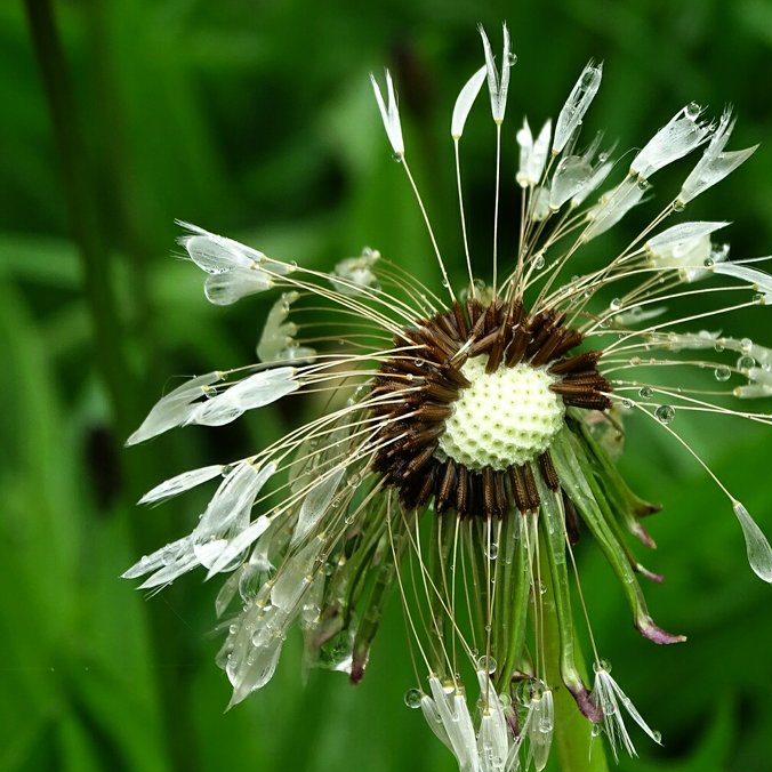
How wide is the seed cluster ring where the fingers would close on it?
0.4 inches.
